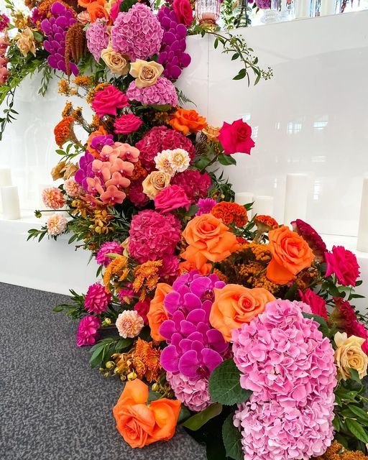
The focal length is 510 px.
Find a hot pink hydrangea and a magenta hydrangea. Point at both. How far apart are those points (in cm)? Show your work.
Hot pink hydrangea: at (162, 144), depth ~ 142.1 cm
Magenta hydrangea: at (136, 33), depth ~ 139.7 cm
Offset in the image plane ~ 30.7 cm
Depth offset = 142.1 - 139.7 = 2.4 cm
Distance = sqrt(offset in the image plane**2 + depth offset**2) = sqrt(30.7**2 + 2.4**2) = 30.8 cm
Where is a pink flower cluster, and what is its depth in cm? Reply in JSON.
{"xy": [112, 172], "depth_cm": 133.9}
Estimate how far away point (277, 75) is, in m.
1.479
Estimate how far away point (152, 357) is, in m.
1.151
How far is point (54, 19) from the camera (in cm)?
157.8
